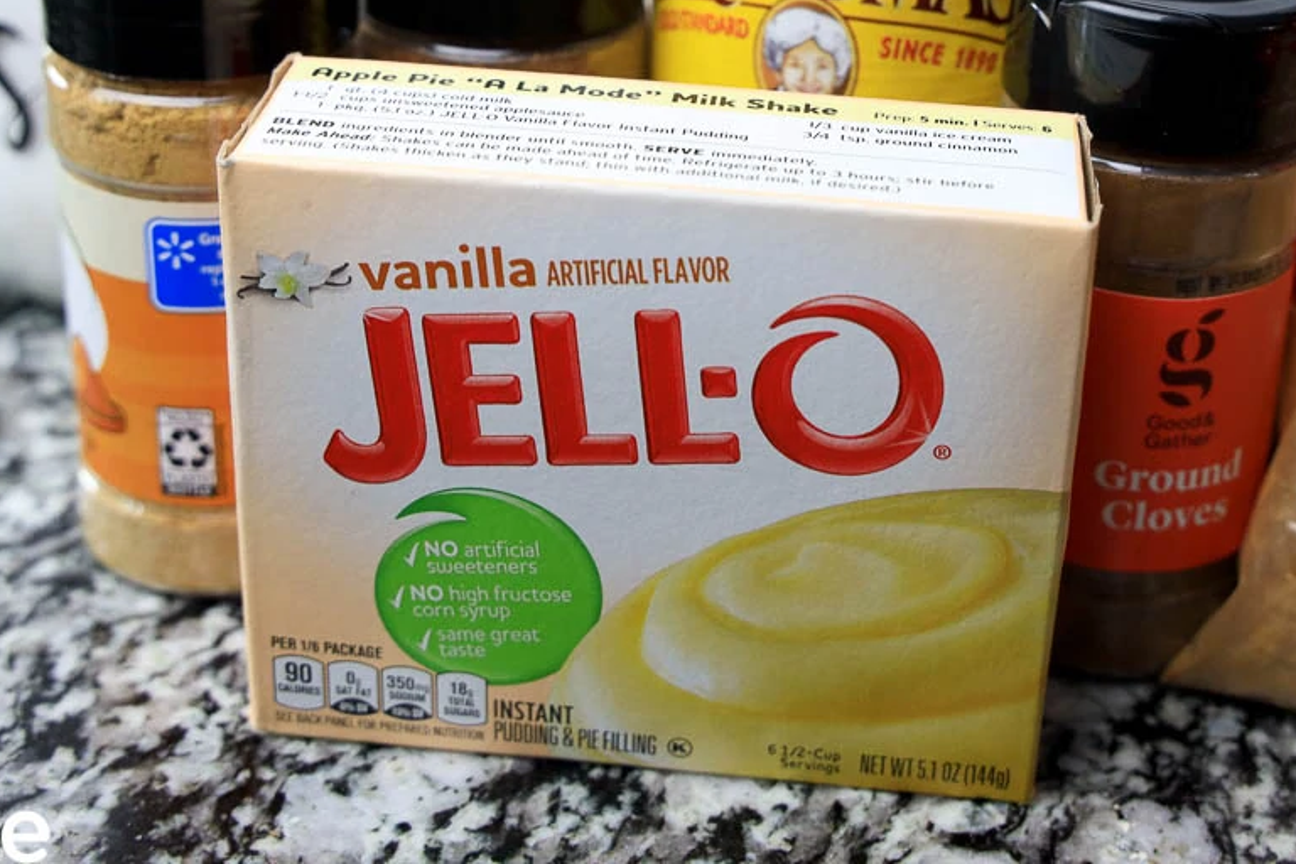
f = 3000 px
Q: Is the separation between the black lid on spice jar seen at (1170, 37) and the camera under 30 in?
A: yes
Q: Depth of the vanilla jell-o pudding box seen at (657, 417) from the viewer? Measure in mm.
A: 393
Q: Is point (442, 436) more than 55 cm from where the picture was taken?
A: no
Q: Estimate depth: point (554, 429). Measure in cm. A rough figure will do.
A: 39
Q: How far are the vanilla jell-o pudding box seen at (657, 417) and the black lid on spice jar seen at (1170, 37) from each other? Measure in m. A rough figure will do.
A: 0.08
